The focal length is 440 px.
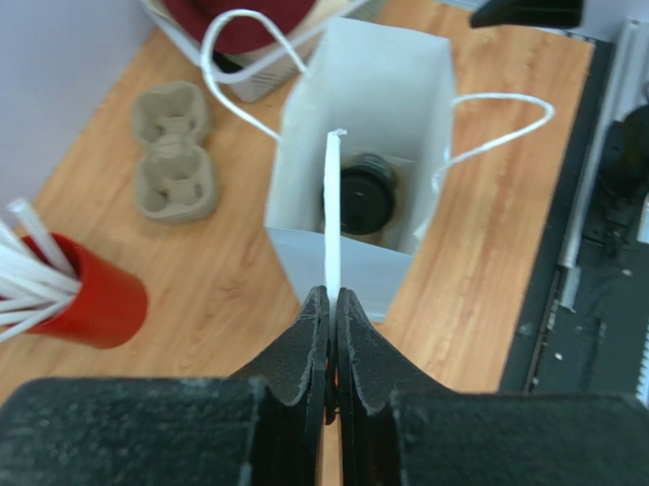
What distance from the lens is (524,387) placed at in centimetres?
53.1

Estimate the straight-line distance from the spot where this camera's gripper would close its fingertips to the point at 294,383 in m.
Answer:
0.08

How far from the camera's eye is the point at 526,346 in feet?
1.80

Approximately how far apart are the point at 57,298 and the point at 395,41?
1.486 feet

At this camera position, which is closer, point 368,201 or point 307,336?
point 307,336

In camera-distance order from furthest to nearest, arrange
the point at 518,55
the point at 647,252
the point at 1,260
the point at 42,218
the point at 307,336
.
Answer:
1. the point at 518,55
2. the point at 42,218
3. the point at 647,252
4. the point at 1,260
5. the point at 307,336

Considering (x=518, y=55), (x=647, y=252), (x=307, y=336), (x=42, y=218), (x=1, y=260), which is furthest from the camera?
(x=518, y=55)

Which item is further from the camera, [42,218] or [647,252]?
[42,218]

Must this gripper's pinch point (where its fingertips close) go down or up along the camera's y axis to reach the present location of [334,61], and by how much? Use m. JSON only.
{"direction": "up", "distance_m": 0.200}

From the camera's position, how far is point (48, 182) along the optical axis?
66.9 centimetres

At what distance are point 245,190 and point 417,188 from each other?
0.855 feet

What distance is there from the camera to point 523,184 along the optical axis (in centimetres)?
62.0

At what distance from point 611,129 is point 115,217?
29.13 inches

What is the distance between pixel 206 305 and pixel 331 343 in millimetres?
515

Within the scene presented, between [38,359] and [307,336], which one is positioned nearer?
[307,336]

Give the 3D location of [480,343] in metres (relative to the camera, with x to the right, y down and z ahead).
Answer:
(0.198, 0.128, 0.547)

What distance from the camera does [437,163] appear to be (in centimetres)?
37.3

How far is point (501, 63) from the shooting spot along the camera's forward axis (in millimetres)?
697

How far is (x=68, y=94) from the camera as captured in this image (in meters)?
0.65

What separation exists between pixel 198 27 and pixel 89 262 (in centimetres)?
35.3

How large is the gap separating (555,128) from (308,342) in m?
0.69

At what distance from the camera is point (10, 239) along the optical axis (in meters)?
0.46

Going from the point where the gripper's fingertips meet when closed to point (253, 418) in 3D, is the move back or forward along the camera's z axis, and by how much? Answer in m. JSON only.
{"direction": "back", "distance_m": 0.117}

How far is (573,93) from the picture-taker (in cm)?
66.9

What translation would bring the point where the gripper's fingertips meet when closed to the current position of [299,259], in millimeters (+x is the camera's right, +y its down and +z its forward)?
(-24, -5, 228)

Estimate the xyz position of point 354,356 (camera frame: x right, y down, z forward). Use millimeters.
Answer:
(6, 23, 87)

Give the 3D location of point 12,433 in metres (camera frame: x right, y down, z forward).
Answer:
(-0.022, 0.013, 0.031)
